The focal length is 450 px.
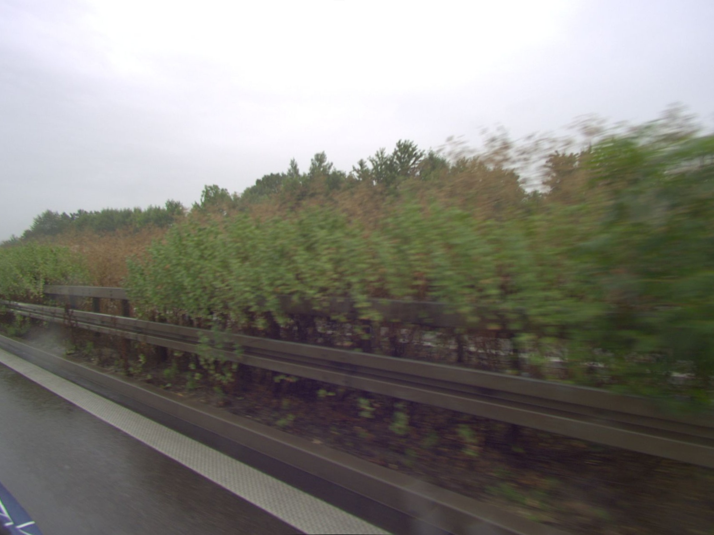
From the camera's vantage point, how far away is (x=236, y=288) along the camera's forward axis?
4415 millimetres

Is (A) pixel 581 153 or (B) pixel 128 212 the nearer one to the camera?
(A) pixel 581 153

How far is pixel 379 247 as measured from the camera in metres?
3.68

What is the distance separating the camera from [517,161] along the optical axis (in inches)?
147

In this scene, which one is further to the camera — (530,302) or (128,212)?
(128,212)

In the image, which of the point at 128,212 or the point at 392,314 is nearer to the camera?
the point at 392,314

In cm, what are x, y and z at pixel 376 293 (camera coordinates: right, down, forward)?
(15, 20, 351)

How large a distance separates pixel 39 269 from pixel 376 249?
380 inches

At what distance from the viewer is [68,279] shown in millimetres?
9365

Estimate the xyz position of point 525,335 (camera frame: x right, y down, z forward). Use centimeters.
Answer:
(106, 42, 284)

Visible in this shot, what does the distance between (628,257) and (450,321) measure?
114cm

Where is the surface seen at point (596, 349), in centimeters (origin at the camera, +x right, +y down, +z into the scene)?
(132, 44, 251)

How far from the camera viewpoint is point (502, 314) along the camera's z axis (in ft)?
9.41

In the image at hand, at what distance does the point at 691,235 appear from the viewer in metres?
2.50

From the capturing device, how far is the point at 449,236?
3300 millimetres

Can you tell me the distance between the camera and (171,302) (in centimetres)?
530

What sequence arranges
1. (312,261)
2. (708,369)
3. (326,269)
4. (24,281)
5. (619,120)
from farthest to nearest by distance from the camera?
1. (24,281)
2. (312,261)
3. (326,269)
4. (619,120)
5. (708,369)

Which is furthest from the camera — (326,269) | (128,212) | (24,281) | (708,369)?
(128,212)

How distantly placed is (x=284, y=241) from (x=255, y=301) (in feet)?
2.19

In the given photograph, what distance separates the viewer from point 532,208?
3.57m

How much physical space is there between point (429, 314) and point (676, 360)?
140 centimetres

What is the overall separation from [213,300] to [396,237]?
2333mm

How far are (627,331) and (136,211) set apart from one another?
81.4 metres
